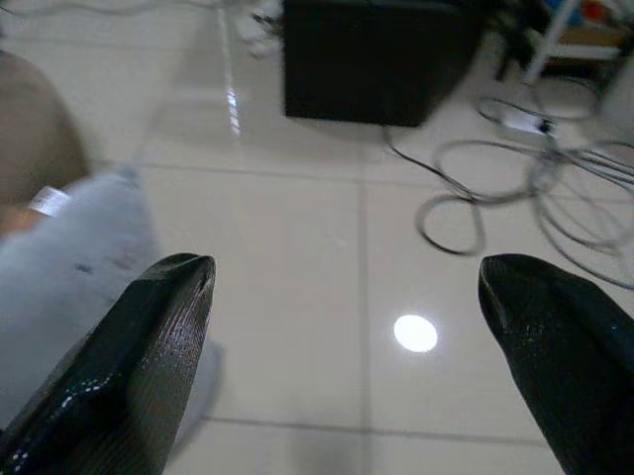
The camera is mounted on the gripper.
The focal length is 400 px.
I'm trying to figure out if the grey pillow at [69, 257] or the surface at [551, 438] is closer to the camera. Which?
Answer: the surface at [551, 438]
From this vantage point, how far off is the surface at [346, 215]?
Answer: around 85.6 cm
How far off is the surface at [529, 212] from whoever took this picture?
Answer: around 88.3 cm
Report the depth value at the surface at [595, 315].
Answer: around 6.8 cm
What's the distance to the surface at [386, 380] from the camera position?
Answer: around 65.9 cm
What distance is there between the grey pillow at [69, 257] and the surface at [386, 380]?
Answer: around 49.8 cm
